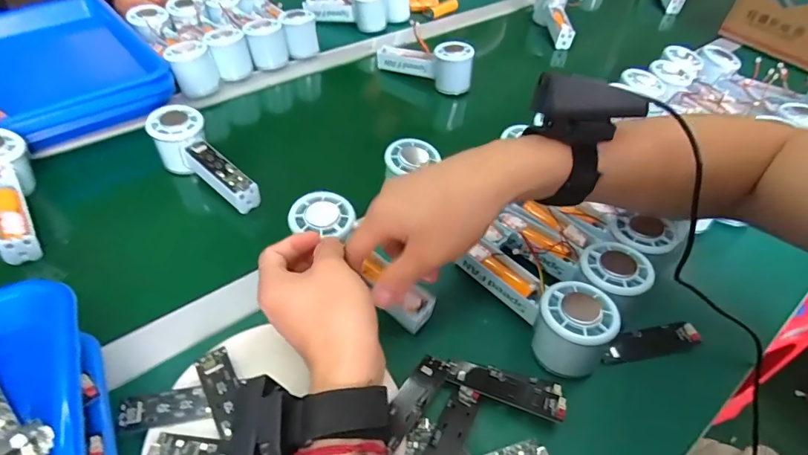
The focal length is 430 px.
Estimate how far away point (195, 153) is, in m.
0.457
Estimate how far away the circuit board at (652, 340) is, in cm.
37.4
